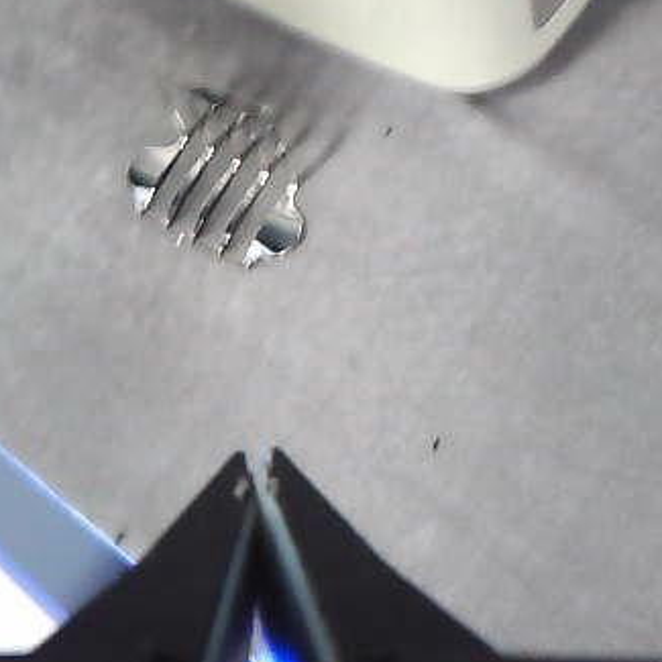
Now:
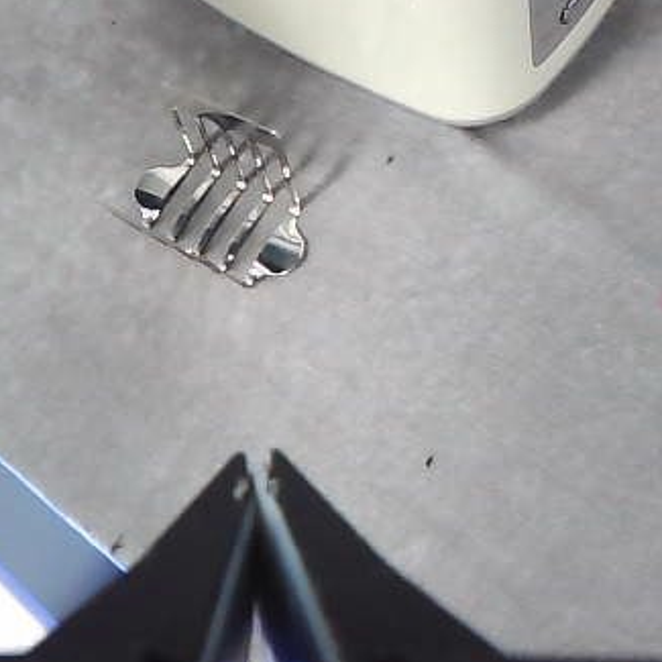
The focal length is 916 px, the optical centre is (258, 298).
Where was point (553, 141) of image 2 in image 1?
[558, 106]
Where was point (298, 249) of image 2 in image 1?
[296, 227]
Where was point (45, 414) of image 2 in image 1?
[45, 405]
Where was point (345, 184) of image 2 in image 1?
[343, 158]
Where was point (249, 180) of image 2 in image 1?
[244, 157]
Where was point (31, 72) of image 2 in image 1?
[18, 53]
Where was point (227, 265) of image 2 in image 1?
[224, 246]
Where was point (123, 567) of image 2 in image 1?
[129, 557]
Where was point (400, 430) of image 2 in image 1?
[405, 413]
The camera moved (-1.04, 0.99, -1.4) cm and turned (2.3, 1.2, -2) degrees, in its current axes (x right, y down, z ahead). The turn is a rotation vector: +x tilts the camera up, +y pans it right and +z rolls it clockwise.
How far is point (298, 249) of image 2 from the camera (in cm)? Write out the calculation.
Same point in image 1: (296, 227)
Lens distortion: small
Corrected for the turn = (296, 227) rotated by (-2.3, -1.2, 2) degrees = (279, 265)
Disparity in x = 279 − 298 = -19 px
Pixels from centre = 279 − 258 = 21 px
Depth = (focal length × move right − pixels from centre × move ahead) ÷ disparity = (916 × (-1.04) − 21 × (-1.4)) ÷ (-19) = (-952.64 − (-29.4)) ÷ (-19) = -923.24 ÷ (-19) = 48.6 cm
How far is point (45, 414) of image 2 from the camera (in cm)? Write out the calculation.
Same point in image 1: (45, 405)
Lens distortion: small
Corrected for the turn = (45, 405) rotated by (-2.3, -1.2, 2) degrees = (19, 435)
Disparity in x = 19 − 45 = -26 px
Pixels from centre = 19 − 258 = -239 px
Depth = (focal length × move right − pixels from centre × move ahead) ÷ disparity = (916 × (-1.04) − (-239) × (-1.4)) ÷ (-26) = (-952.64 − 334.6) ÷ (-26) = -1287.24 ÷ (-26) = 49.5 cm
